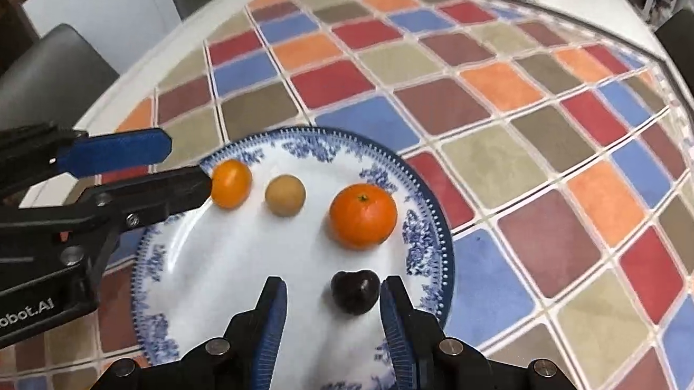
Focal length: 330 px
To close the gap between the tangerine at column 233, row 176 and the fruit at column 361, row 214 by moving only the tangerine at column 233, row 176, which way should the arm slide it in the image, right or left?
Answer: Right.
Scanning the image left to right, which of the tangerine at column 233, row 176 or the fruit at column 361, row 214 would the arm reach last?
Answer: The fruit.
